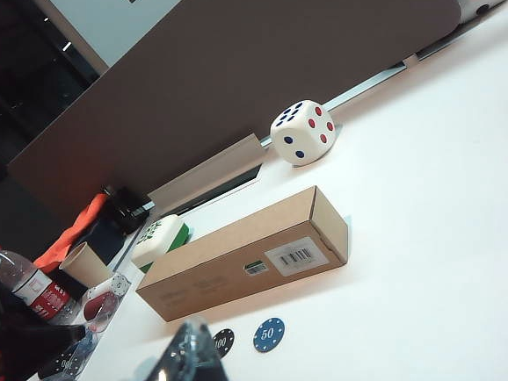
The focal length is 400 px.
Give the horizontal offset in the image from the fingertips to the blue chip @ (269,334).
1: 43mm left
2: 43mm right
2
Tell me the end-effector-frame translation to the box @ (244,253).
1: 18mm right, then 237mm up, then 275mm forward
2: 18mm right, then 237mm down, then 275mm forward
2
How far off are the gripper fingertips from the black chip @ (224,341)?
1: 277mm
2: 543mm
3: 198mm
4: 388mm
4
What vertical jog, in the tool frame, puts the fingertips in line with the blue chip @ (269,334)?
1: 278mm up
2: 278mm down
2
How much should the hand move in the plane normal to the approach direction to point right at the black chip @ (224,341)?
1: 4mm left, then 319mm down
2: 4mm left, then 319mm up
1
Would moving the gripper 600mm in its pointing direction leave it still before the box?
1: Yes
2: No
2
